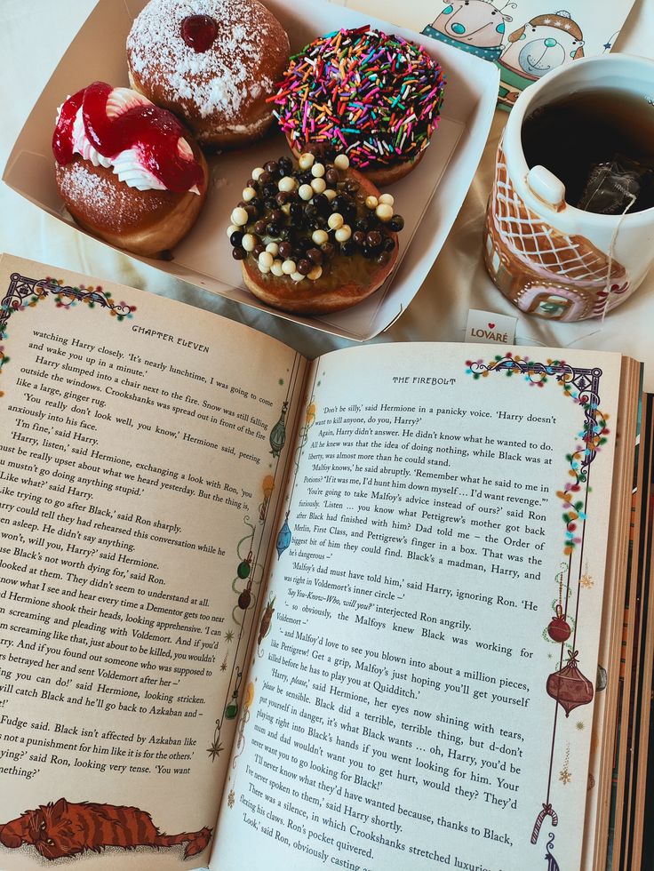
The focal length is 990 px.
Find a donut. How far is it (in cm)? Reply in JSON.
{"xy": [362, 101], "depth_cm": 48.8}
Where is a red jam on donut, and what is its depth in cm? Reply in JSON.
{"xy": [129, 135], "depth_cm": 48.0}
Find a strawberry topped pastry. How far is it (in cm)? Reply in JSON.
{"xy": [127, 169], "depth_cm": 48.1}
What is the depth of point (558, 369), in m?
0.443
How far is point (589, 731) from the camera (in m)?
0.409
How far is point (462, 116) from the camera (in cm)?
53.5
